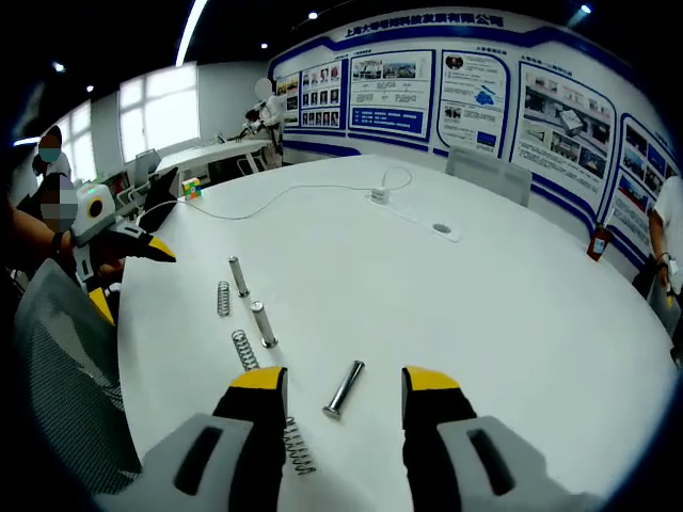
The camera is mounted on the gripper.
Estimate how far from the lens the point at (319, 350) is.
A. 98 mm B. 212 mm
B.

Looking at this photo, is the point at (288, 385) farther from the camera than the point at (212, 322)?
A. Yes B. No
B.

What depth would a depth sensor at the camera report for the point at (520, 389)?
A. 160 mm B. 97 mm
A.

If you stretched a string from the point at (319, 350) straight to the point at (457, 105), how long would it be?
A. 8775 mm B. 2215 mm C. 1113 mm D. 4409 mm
B.

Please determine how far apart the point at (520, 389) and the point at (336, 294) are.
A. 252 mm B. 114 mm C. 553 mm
A.

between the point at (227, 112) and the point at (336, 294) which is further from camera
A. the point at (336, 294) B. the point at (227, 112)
B.

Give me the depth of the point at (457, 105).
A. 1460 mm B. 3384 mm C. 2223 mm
A.

